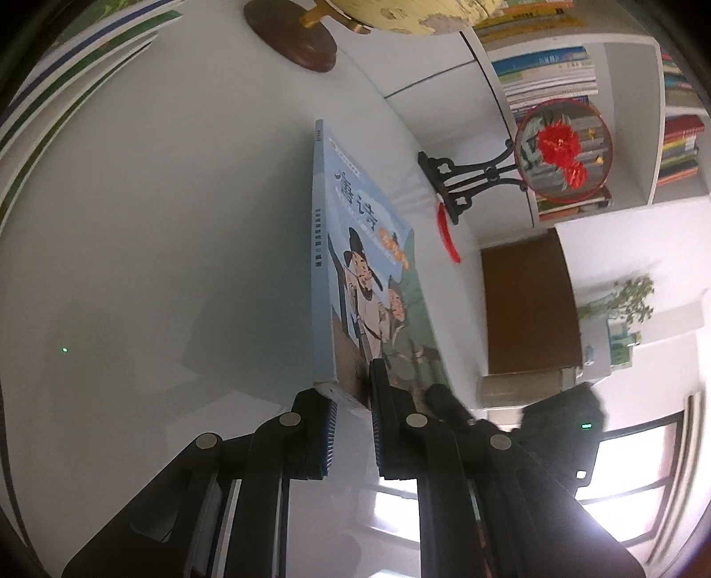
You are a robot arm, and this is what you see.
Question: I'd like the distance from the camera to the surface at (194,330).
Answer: 10.9cm.

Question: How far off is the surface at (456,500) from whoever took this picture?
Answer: 4.4cm.

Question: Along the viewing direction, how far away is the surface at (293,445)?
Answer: 7.2cm.

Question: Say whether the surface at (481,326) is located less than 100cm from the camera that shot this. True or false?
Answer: True.

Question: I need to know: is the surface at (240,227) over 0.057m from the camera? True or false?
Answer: True.

